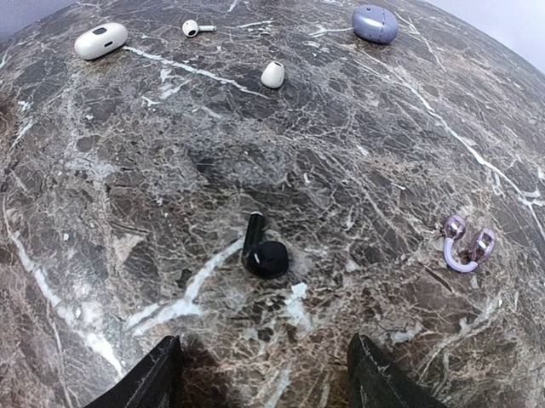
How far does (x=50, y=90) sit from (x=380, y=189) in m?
0.28

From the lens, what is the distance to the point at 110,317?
0.10 metres

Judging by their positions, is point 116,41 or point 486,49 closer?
point 116,41

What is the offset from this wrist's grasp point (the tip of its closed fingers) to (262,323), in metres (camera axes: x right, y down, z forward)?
(-0.001, -0.007, 0.011)

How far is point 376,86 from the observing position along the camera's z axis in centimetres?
19.6

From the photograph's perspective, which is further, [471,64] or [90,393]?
[471,64]

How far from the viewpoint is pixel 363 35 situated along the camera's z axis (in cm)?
23.8

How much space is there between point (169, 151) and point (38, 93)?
0.18 m

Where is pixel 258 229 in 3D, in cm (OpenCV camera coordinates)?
(-0.3, 1.0, 12.4)

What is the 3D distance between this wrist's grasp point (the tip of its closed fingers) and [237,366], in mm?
13

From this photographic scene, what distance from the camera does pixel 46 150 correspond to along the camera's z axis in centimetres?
15.6

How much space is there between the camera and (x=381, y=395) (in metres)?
0.07

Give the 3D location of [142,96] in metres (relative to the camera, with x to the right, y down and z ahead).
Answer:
(-0.086, -0.077, 0.184)

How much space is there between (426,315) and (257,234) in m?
0.08

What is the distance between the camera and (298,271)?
11.7cm

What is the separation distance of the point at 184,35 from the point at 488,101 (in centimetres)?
29.5

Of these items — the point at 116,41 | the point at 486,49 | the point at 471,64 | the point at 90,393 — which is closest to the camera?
the point at 90,393

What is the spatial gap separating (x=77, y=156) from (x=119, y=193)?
4.9 cm

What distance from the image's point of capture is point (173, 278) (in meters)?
0.11

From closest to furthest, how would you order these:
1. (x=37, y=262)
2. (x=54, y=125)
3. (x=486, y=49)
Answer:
(x=37, y=262)
(x=54, y=125)
(x=486, y=49)

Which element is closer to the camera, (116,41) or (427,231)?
(427,231)

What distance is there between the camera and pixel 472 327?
0.328ft

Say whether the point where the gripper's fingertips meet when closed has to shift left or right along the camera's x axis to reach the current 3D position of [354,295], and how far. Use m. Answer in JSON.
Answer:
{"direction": "right", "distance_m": 0.036}

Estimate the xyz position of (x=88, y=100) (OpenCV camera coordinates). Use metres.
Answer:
(-0.134, -0.079, 0.185)

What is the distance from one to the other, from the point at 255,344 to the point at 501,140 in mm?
226

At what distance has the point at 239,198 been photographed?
0.449ft

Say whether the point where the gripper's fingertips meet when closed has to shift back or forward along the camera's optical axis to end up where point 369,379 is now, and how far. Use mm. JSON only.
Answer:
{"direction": "back", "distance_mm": 20}
